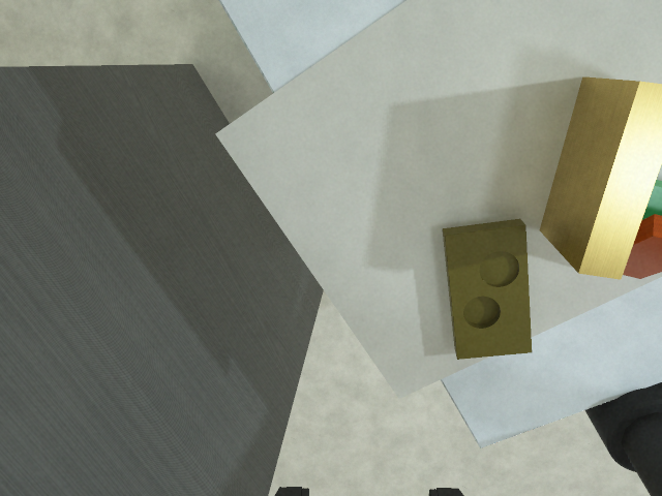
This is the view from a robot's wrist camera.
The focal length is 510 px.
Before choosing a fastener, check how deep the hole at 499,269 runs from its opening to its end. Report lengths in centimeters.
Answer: 0.5 cm.
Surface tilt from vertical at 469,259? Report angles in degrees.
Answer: 90 deg.
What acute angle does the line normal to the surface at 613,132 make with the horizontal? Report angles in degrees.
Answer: 0 deg.
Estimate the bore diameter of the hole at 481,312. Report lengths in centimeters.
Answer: 3.3 cm.
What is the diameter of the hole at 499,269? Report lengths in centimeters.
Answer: 3.5 cm.
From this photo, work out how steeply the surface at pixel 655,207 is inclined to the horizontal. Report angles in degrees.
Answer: 0 deg.
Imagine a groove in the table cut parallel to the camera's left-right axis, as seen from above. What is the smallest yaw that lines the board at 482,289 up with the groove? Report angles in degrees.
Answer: 80 deg.
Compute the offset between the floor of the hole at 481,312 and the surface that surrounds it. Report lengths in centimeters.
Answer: 0.9 cm.
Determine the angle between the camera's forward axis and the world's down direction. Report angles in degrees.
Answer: 21 deg.
